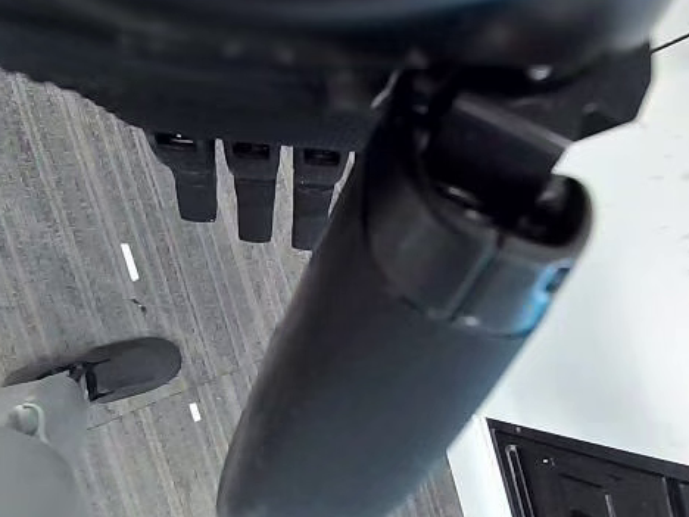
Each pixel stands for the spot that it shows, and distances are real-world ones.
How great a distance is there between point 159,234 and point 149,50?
62.7 cm

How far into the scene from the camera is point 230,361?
0.66m

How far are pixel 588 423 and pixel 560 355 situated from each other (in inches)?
3.52

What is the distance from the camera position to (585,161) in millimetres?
480

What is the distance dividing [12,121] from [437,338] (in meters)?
0.68

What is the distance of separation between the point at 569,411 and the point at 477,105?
65.4 centimetres

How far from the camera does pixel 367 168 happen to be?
2.18 inches

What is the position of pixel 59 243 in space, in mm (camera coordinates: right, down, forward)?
(-367, -19, 565)

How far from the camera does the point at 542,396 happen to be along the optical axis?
0.63 m

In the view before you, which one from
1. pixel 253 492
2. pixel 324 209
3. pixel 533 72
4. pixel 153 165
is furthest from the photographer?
pixel 153 165

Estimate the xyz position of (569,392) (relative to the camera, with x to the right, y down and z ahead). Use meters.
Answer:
(0.288, 0.172, 0.589)

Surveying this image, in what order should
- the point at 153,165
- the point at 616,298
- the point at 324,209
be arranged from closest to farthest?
the point at 324,209
the point at 616,298
the point at 153,165

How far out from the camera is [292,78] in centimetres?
5.1

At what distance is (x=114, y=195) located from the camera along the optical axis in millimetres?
598

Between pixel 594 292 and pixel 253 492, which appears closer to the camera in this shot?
pixel 253 492

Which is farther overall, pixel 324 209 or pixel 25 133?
pixel 25 133

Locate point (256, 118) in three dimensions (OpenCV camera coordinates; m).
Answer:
(-0.013, -0.020, 0.064)

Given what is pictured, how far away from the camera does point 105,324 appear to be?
58.9 cm

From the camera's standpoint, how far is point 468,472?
0.82m

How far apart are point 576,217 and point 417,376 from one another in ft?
0.08

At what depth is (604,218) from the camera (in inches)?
18.92

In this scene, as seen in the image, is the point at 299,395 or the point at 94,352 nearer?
the point at 299,395

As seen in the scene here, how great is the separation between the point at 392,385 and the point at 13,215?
64.4cm
